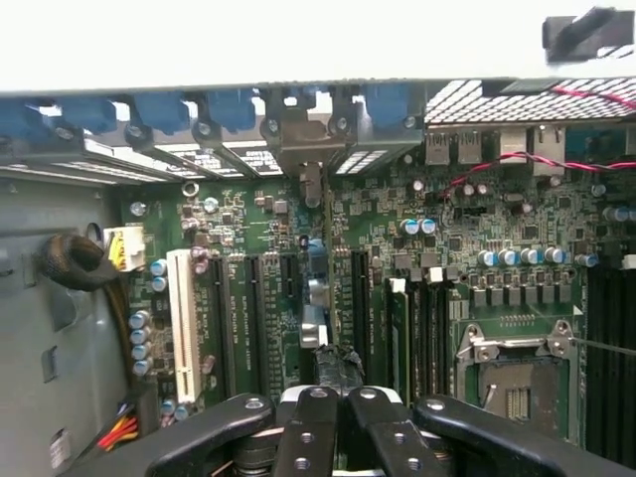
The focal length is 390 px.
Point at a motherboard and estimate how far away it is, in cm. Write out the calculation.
Location: (447, 280)
Endpoints: (144, 268), (586, 289)
Span in the image = sqrt((586 - 144)^2 + (289 - 268)^2) = 442 px
Actual span: about 26.5 cm
Depth = focal length * actual span / span in the image = 390 * 26.5 / 442 = 23.4 cm
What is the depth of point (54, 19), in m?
0.072
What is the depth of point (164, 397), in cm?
22.9
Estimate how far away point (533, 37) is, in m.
0.076
